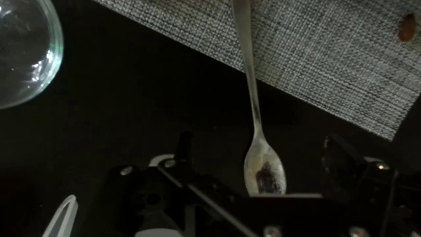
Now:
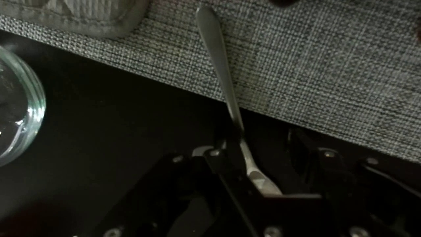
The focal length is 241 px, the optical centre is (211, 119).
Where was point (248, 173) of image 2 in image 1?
[254, 142]
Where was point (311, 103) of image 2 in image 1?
[314, 81]
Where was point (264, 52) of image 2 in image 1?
[282, 31]
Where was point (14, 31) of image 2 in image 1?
out of view
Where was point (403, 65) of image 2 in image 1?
[385, 57]
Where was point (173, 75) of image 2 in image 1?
[199, 40]
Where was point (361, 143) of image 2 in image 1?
[348, 119]
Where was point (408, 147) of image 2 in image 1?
[382, 126]
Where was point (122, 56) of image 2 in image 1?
[152, 15]
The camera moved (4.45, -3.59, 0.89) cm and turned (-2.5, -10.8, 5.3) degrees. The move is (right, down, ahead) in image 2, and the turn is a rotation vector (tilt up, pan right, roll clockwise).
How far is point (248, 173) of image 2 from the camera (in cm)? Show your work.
Same point in image 1: (254, 142)
Lens distortion: small
Without the rotation = (254, 142) rotated by (2.5, 10.8, -5.3) degrees = (304, 126)
Shift in x = 304 − 248 = 56 px
Pixels from centre = 304 − 211 = 93 px
Depth = (focal length × move right − pixels from centre × move ahead) ÷ shift = (241 × 4.45 − 93 × 0.89) ÷ 56 = (1072.45 − 82.77) ÷ 56 = 989.68 ÷ 56 = 17.7 cm
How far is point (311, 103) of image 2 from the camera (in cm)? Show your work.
Same point in image 1: (314, 81)
Lens distortion: small
Without the rotation = (314, 81) rotated by (2.5, 10.8, -5.3) degrees = (369, 53)
Shift in x = 369 − 311 = 58 px
Pixels from centre = 369 − 211 = 158 px
Depth = (focal length × move right − pixels from centre × move ahead) ÷ shift = (241 × 4.45 − 158 × 0.89) ÷ 58 = (1072.45 − 140.62) ÷ 58 = 931.83 ÷ 58 = 16.1 cm
